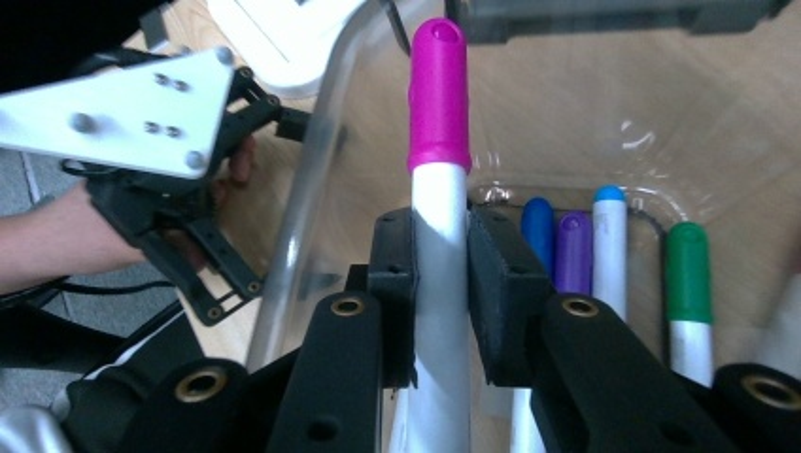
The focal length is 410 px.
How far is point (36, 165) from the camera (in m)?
1.259
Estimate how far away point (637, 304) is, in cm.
20.2
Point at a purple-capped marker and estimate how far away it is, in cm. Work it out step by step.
Location: (575, 229)
Endpoints: (557, 251), (591, 253)
Span in the image = sqrt((591 - 557)^2 + (253 - 251)^2) = 34 px
Real span: about 1.6 cm
Depth = focal length * real span / span in the image = 410 * 1.6 / 34 = 19.3 cm
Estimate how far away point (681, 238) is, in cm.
19.0
